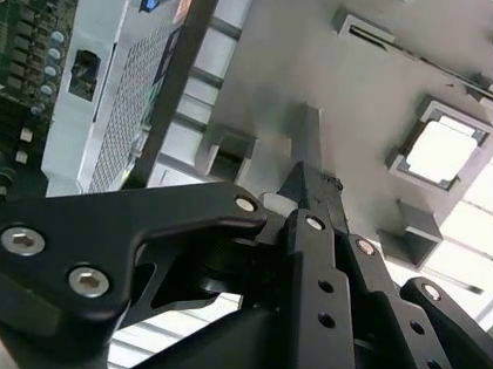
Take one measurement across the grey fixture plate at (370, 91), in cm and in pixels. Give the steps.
Actual size ~ 21.6 cm
Opposite edges: (243, 29), (490, 157)
Size in pixels = sqrt((490 - 243)**2 + (157 - 29)**2) = 278 px
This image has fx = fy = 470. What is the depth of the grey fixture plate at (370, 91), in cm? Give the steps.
Distance from the camera = focal length * actual size / size in pixels = 470 * 21.6 / 278 = 36.5 cm
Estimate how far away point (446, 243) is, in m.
0.424
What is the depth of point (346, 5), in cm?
31.6
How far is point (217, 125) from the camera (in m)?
0.367
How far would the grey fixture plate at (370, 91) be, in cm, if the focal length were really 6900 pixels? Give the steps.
Distance from the camera = focal length * actual size / size in pixels = 6900 * 21.6 / 278 = 536.1 cm
